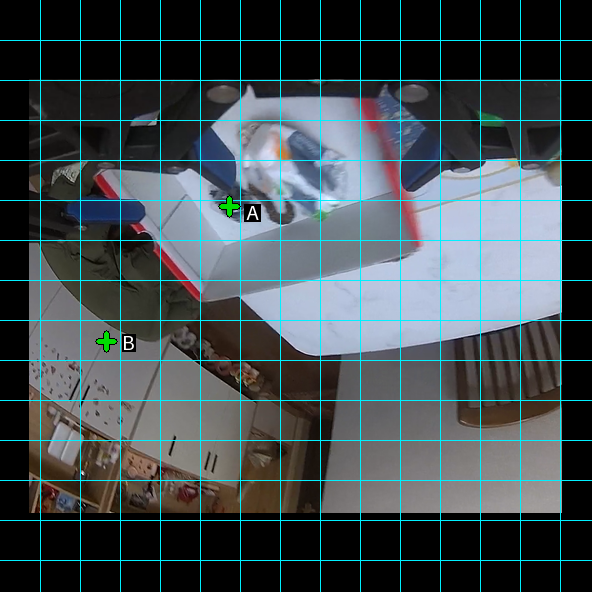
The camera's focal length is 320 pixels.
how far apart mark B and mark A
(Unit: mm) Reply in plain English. The 3D distance between mark B and mark A comes to 1684 millimeters.
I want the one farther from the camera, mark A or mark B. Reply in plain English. Between mark A and mark B, the more distant from the lens is mark B.
